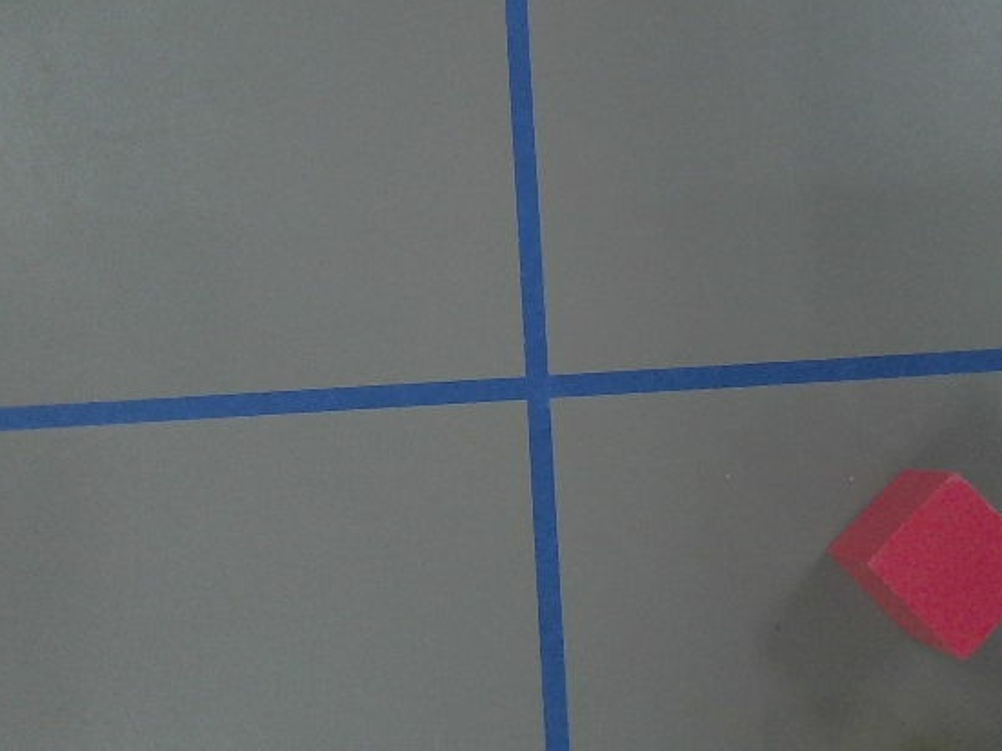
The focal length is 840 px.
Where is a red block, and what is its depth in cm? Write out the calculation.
Location: (930, 548)
Edge pixels: (877, 497), (1000, 620)
Span in pixels = sqrt((1000 - 877)**2 + (620 - 497)**2) = 174 px
True span ~ 6.5 cm
Depth = focal length * true span / span in pixels = 840 * 6.5 / 174 = 31.4 cm
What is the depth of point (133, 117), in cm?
38.2
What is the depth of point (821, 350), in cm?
37.3
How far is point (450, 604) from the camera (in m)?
0.361
